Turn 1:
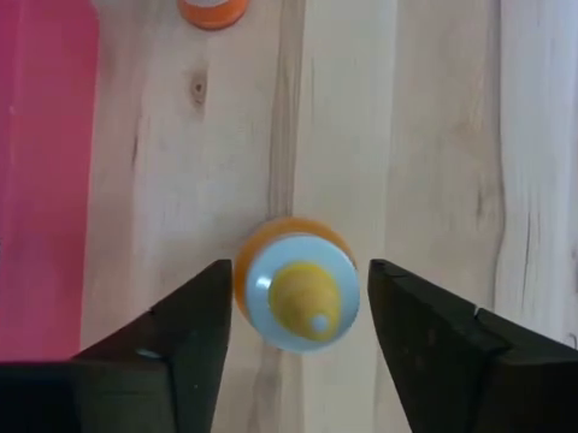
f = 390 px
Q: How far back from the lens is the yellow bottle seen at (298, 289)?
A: Approximately 8.2 centimeters
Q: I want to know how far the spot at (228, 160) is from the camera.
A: Approximately 18.4 centimeters
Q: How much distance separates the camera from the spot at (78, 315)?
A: Approximately 17.6 centimeters
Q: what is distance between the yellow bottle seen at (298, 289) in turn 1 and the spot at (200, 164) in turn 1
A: Approximately 11.7 centimeters
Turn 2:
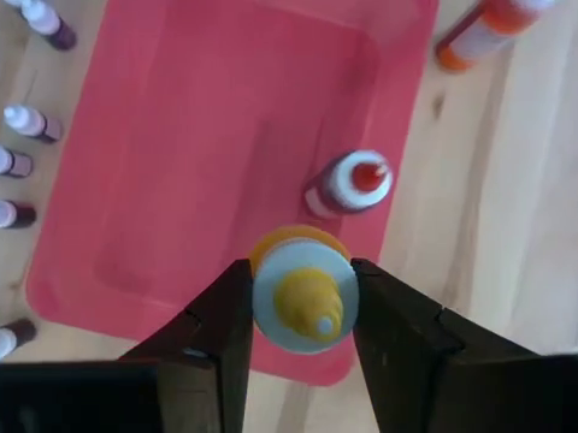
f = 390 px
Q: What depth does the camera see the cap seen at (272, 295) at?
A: Approximately 9.2 centimeters
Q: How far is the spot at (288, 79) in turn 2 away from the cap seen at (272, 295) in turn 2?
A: Approximately 23.1 centimeters
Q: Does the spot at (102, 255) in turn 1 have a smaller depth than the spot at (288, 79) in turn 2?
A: Yes
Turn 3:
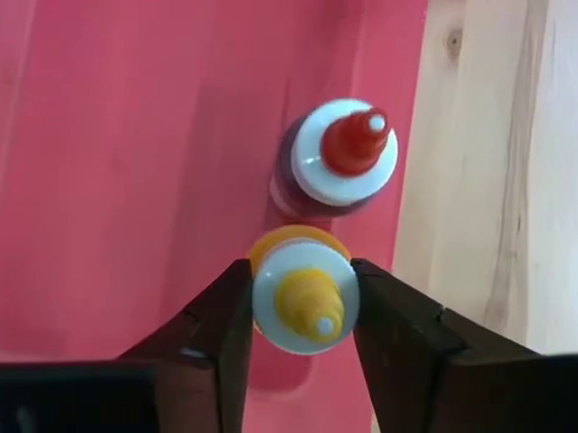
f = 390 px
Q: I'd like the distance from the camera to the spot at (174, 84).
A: Approximately 19.5 centimeters
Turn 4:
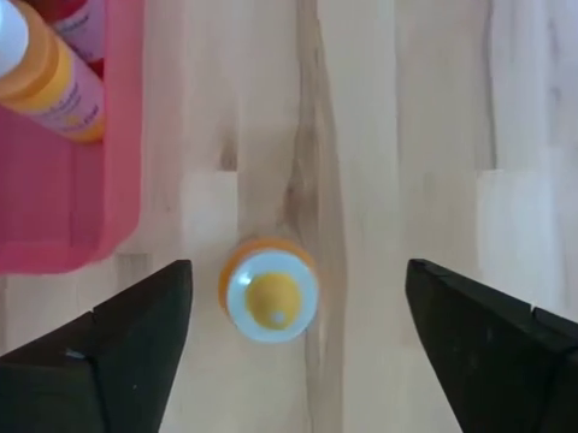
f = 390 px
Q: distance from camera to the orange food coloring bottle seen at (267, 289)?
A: Approximately 11.0 centimeters
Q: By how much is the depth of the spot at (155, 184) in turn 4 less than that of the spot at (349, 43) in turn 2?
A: 9.0 centimeters
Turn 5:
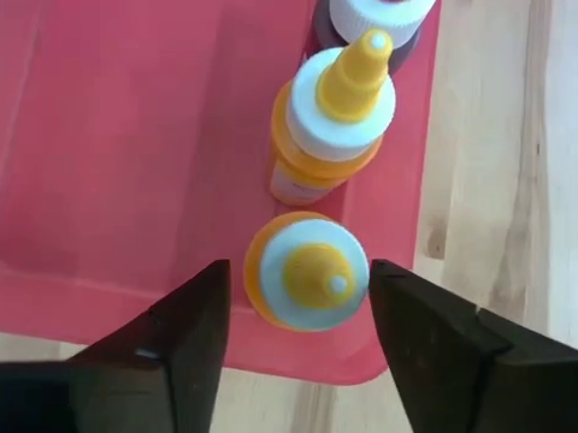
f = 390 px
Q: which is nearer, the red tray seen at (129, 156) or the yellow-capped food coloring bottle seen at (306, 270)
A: The yellow-capped food coloring bottle
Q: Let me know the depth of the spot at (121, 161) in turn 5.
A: Approximately 18.6 centimeters
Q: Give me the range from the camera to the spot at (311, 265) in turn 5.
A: Approximately 10.2 centimeters
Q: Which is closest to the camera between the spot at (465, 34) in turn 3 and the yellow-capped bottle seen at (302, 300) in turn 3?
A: The yellow-capped bottle seen at (302, 300) in turn 3
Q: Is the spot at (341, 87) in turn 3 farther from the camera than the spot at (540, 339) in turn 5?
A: Yes
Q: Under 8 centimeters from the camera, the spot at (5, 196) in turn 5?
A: No
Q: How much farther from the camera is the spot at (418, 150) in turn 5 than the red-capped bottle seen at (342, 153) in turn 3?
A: 10.7 centimeters
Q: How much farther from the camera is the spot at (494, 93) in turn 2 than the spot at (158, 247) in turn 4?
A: 10.4 centimeters
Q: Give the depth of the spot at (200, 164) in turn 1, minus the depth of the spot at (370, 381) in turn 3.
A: 9.2 centimeters
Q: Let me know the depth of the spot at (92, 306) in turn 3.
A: Approximately 18.8 centimeters
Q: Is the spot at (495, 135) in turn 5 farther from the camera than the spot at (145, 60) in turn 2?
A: No
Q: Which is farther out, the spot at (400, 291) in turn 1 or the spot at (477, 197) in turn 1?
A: The spot at (477, 197) in turn 1
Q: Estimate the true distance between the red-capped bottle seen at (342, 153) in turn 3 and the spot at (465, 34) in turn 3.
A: Approximately 16.3 centimeters
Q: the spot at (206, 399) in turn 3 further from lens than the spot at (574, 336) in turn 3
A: No
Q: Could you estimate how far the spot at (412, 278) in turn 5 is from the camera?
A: Approximately 9.3 centimeters
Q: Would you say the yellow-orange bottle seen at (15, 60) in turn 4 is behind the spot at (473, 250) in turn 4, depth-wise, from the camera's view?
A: No
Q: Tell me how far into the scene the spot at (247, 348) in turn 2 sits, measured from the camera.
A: Approximately 8.9 centimeters
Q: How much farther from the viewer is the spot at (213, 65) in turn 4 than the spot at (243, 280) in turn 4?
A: Approximately 9.8 centimeters
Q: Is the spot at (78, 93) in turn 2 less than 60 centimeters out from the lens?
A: Yes
